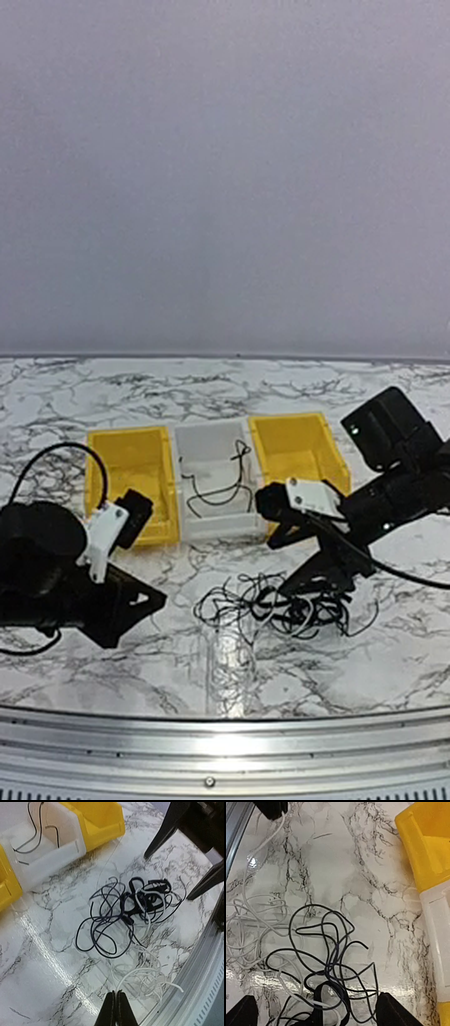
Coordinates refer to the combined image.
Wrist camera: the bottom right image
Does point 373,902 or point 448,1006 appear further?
point 373,902

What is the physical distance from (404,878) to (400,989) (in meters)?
0.14

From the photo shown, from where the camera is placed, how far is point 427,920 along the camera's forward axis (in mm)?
205

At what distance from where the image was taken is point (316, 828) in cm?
27.3

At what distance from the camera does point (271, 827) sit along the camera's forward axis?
27.0 centimetres

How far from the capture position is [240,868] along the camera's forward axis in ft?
0.79

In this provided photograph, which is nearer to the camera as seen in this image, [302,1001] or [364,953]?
[302,1001]

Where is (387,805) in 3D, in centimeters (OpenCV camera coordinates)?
(9.0, -18.3, 30.5)

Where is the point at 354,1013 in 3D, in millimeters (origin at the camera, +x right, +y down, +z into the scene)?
(18, 103, 191)

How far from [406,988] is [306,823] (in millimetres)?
259

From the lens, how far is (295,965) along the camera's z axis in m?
0.20

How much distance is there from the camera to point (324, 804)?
0.29 m

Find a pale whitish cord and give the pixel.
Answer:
[270,840]

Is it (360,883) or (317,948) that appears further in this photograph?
(360,883)

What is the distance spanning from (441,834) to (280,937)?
0.28 m

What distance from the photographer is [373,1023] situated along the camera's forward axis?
0.19 metres

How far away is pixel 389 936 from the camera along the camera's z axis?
22.4 cm

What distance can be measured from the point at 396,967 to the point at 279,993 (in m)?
0.13
